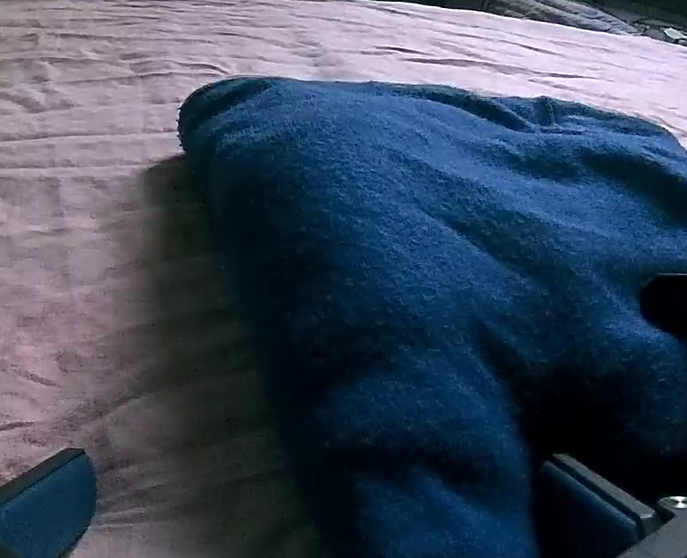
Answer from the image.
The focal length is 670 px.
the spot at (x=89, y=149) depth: 10.5 inches.
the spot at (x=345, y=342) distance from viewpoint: 5.3 inches.
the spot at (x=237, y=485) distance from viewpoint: 5.6 inches.
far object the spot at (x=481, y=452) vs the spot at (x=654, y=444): The spot at (x=654, y=444).
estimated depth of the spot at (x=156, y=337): 7.0 inches.
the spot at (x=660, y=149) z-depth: 9.0 inches.
